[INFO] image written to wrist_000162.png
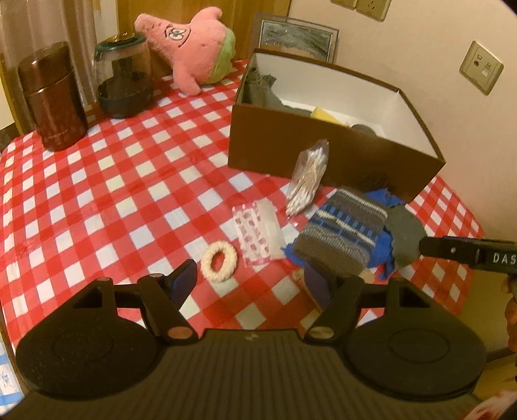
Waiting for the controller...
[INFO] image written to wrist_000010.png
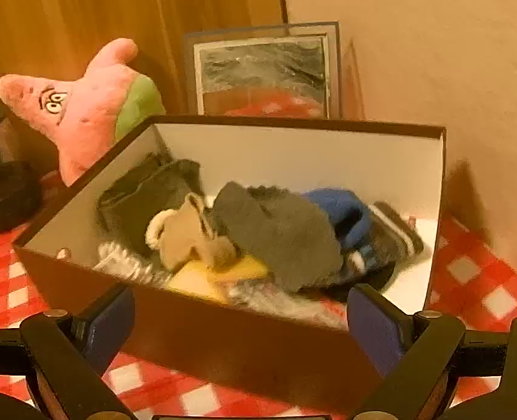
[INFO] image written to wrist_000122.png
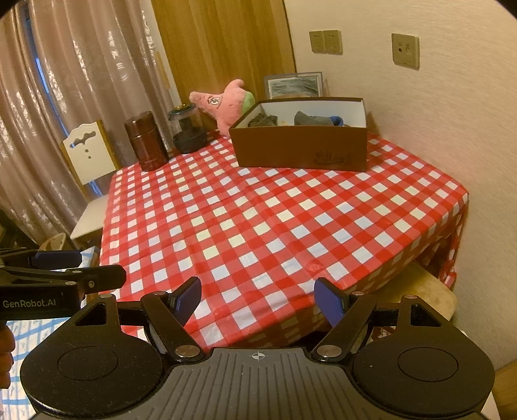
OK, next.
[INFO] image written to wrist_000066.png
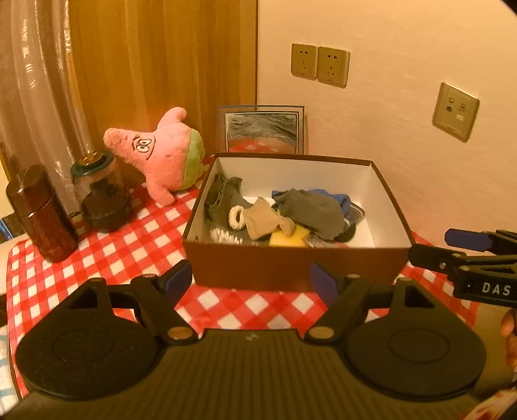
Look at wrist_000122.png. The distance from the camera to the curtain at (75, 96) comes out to 1.099 meters.
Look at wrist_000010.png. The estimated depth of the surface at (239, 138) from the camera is 0.497 meters.
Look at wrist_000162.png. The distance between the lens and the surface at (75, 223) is 0.277 meters.
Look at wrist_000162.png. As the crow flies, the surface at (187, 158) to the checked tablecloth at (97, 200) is 0.157 meters.
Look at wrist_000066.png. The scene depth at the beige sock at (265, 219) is 0.419 meters.
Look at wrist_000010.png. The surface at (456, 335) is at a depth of 0.085 meters.
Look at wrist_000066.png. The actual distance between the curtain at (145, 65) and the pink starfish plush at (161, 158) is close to 0.230 meters.
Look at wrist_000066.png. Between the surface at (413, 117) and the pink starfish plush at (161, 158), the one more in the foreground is the surface at (413, 117).
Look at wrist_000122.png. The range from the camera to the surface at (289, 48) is 0.810 meters.
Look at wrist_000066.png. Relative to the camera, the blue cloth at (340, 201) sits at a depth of 0.434 meters.
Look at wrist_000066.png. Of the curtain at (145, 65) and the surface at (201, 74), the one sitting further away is the surface at (201, 74).
